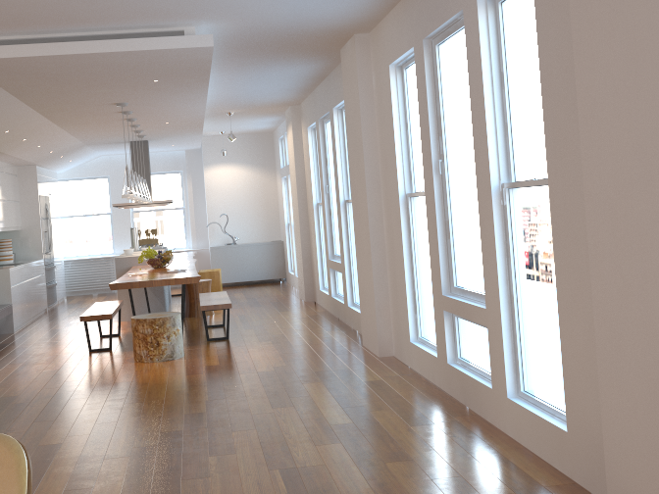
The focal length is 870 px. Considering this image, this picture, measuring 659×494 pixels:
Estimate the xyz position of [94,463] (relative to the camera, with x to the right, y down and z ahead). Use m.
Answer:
(-1.27, 1.17, 4.71)

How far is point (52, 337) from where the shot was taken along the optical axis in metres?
10.1

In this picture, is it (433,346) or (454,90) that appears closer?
(454,90)

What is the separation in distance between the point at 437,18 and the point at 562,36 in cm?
178

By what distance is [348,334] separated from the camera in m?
8.71

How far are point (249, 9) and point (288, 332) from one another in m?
4.06

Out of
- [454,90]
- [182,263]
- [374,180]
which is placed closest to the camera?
[454,90]

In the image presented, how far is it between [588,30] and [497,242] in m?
1.70

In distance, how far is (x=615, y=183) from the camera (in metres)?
3.05

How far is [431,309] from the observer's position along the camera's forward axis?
20.8 feet

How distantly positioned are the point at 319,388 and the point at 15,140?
19.2 feet

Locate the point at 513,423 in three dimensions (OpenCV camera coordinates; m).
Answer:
(0.96, 0.92, 4.65)

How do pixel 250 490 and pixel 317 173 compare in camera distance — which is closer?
pixel 250 490

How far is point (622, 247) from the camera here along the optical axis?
305 centimetres

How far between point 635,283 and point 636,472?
0.67 meters

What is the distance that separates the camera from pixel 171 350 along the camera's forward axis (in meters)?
7.89

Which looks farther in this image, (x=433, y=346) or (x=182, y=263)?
(x=182, y=263)

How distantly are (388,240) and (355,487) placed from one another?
335 cm

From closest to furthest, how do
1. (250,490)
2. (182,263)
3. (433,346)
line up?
(250,490) < (433,346) < (182,263)

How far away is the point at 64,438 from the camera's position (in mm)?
5284

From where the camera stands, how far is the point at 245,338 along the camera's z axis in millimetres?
8933

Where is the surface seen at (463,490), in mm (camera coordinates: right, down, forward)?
(585, 1068, 3909)

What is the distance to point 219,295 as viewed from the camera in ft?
31.9
